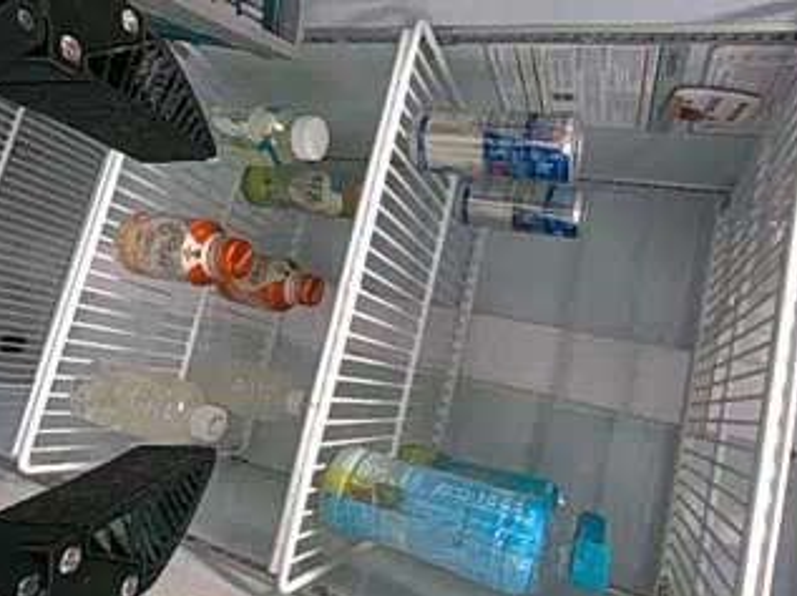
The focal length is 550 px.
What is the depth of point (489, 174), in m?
0.439
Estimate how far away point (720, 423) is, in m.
0.440
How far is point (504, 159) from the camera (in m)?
0.422
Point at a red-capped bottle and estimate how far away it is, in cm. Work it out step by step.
Position in the image: (174, 247)
Edges: (179, 279), (189, 219)
Size in pixels = √((189 − 179)² + (279 − 219)²) = 61 px
Physical size ≈ 5.7 cm
Distance from the camera = focal length × physical size / size in pixels = 550 × 5.7 / 61 = 51.4 cm
